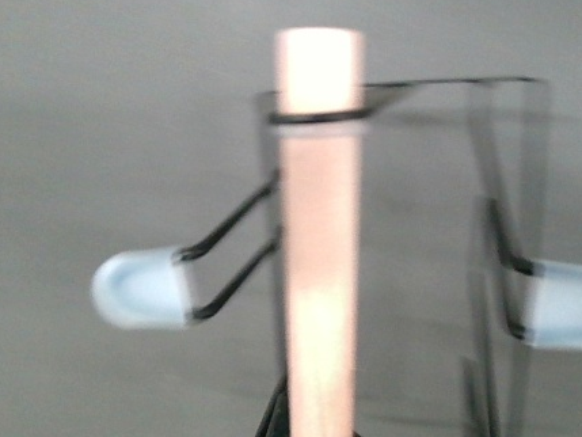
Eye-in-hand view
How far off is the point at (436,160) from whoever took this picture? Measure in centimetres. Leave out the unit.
35.3
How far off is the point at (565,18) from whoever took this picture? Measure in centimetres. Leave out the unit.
31.3
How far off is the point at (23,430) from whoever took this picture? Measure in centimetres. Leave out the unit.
49.7
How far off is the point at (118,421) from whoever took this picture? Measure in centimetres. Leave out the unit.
47.2
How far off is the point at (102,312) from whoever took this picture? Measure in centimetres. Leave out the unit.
43.7
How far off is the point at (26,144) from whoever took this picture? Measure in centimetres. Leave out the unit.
41.3
